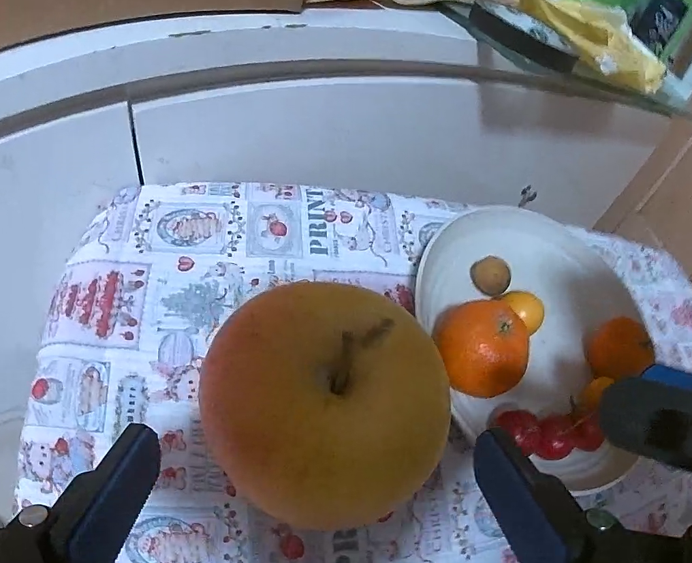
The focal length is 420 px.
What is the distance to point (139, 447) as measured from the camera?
0.298 ft

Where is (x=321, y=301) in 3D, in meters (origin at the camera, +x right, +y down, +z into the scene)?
(-0.008, 0.007, 0.137)

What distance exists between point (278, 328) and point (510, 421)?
0.449ft

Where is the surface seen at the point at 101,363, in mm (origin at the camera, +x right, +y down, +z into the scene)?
(-117, 38, 173)

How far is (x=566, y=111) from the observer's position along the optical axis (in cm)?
40.2

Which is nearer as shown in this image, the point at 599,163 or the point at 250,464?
the point at 250,464

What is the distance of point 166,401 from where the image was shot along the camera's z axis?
174 mm

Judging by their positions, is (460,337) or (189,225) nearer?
(460,337)

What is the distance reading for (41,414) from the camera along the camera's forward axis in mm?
149

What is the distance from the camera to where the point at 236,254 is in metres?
0.233

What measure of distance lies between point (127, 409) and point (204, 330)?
57mm

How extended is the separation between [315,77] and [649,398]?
0.840ft

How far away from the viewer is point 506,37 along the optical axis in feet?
0.804

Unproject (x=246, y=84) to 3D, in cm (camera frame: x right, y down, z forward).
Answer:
(-6.0, -12.4, 23.5)

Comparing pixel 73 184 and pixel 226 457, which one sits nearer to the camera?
pixel 226 457

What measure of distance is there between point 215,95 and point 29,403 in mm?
199

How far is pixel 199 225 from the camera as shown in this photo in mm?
237

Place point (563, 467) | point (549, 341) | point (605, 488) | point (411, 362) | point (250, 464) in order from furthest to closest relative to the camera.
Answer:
point (549, 341), point (563, 467), point (605, 488), point (411, 362), point (250, 464)

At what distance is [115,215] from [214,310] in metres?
0.092

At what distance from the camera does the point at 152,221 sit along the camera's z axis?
0.230 metres

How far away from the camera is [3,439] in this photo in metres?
0.372

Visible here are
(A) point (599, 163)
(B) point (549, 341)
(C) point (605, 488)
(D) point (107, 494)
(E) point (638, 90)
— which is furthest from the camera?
(A) point (599, 163)

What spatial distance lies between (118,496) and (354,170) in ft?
0.998
